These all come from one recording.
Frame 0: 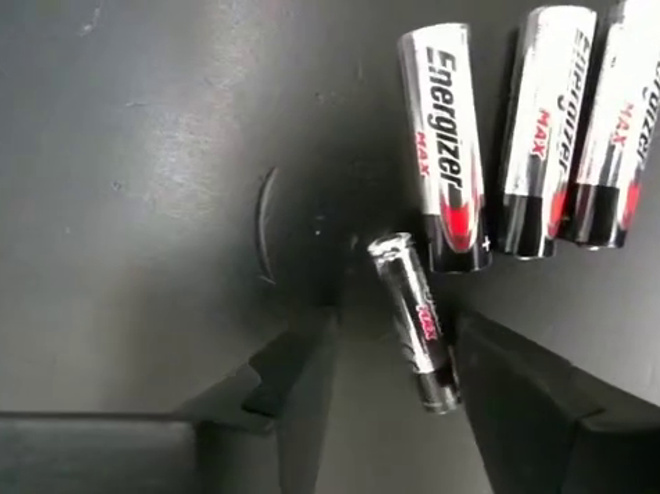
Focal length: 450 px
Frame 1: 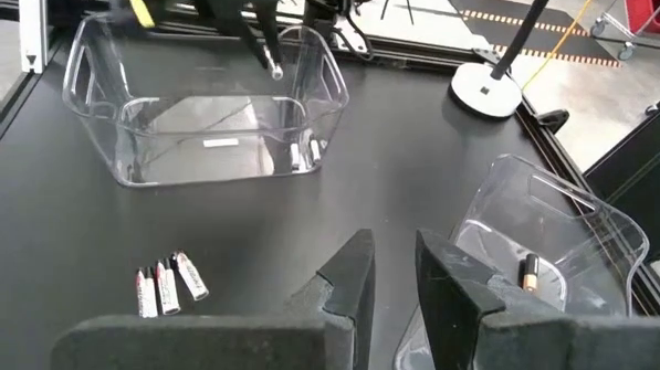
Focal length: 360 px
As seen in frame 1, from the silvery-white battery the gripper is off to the right.
